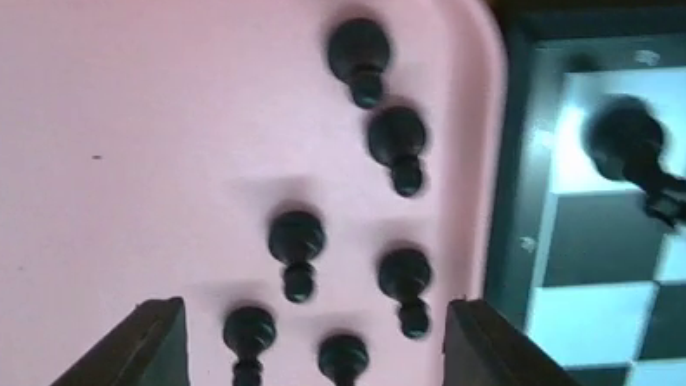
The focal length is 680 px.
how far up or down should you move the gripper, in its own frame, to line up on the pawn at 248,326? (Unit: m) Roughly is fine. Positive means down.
0.07
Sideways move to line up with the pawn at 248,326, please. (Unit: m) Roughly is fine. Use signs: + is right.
-0.02
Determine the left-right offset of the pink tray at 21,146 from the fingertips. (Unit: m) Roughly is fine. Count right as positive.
-0.07
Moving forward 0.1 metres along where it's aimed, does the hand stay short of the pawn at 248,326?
No.
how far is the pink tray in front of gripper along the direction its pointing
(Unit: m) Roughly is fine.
0.07
